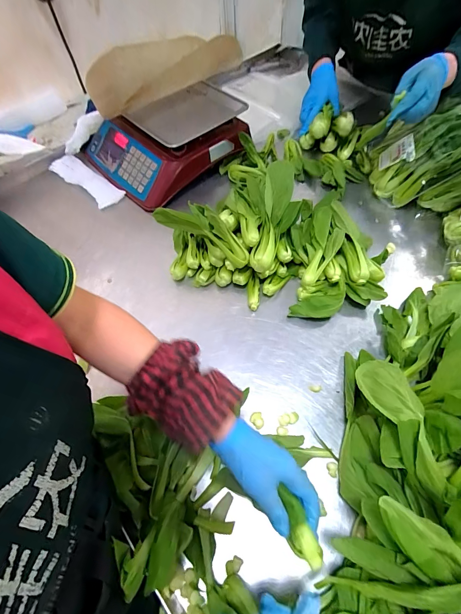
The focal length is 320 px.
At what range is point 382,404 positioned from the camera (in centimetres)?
40.3

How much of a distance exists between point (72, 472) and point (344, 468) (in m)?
0.351

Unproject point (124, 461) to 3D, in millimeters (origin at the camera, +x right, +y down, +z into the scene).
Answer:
(-157, 228, 466)

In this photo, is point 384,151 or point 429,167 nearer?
point 429,167

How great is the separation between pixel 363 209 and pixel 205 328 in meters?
0.465

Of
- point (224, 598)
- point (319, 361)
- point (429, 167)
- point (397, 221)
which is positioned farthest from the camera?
point (397, 221)

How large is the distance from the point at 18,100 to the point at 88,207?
0.596m

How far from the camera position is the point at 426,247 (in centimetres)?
67.4

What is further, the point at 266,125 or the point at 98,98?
the point at 266,125

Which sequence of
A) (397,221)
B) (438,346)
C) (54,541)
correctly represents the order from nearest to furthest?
1. (54,541)
2. (438,346)
3. (397,221)

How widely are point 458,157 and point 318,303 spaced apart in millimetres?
382

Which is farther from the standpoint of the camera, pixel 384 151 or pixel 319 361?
pixel 384 151

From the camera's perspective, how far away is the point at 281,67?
3.515 ft

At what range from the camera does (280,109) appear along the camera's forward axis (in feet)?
3.093

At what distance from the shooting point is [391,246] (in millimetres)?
652

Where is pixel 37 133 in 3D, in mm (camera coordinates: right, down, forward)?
(-583, -525, 957)

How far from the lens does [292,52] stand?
1.075 meters

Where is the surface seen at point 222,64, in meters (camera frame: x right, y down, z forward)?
(-0.019, -0.615, 0.801)

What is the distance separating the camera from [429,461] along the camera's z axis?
34.1 centimetres

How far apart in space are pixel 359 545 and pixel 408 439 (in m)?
0.123

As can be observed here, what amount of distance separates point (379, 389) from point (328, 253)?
271mm

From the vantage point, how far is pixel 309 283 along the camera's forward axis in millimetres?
586

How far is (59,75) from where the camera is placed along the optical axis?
972 mm
